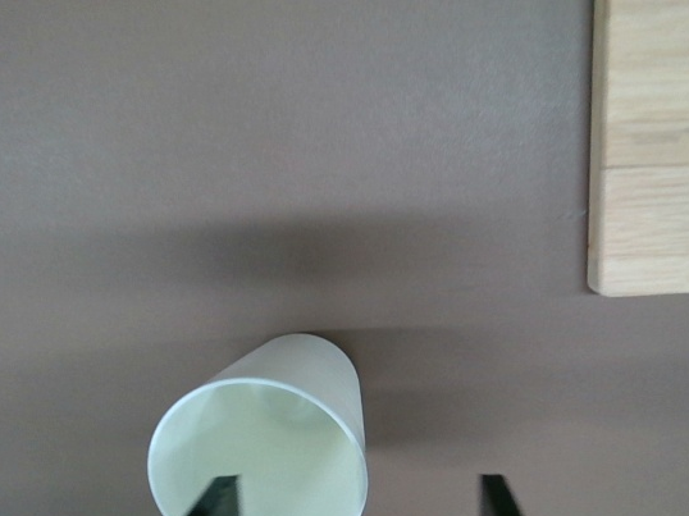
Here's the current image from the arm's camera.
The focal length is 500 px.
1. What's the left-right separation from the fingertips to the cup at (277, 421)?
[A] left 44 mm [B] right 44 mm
A
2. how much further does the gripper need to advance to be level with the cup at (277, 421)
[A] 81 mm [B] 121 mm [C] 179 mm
A
